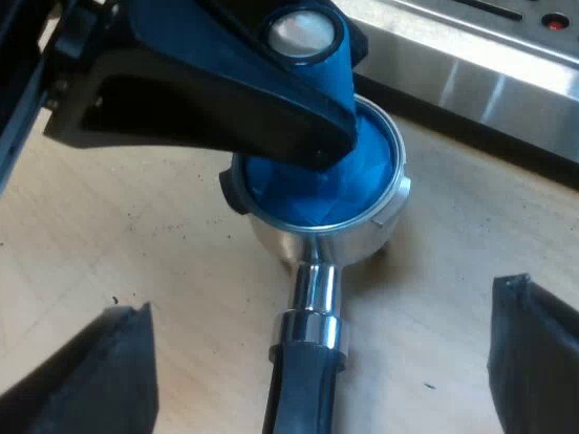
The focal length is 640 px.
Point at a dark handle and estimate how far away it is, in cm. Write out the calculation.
Position in the image: (300, 405)
Edges: (270, 386), (334, 393)
Size in pixels = sqrt((334 - 270)**2 + (393 - 386)**2) = 64 px
Physical size ~ 2.0 cm
Distance = focal length * physical size / size in pixels = 640 * 2.0 / 64 = 20.0 cm
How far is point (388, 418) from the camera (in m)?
0.228
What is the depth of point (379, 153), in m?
0.219
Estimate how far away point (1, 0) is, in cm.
12.4
